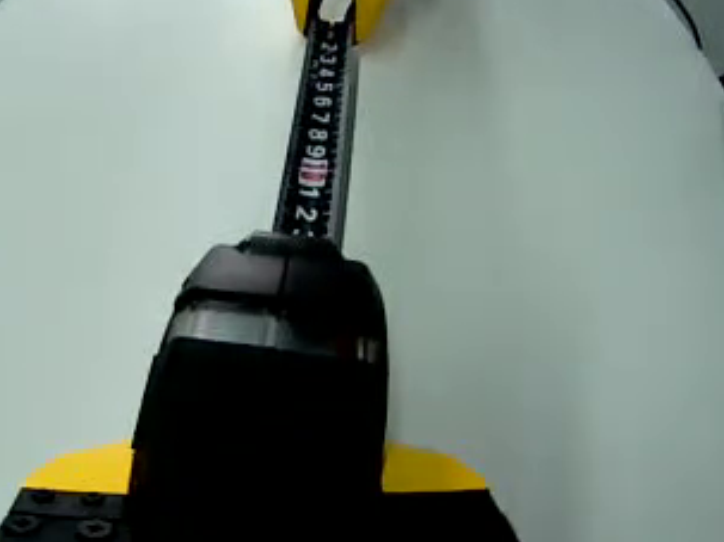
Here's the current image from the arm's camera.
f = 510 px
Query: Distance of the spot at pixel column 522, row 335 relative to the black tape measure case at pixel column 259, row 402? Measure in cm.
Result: ~13.4 centimetres
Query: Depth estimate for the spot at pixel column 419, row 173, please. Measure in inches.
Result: 8.6 inches, roughly.
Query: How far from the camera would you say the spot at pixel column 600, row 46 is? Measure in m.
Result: Estimated at 0.306 metres.
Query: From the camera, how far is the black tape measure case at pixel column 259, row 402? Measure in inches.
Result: It's 3.0 inches away.
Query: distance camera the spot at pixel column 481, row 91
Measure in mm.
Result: 254 millimetres, roughly.
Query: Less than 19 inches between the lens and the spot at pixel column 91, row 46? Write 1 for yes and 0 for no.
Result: 1
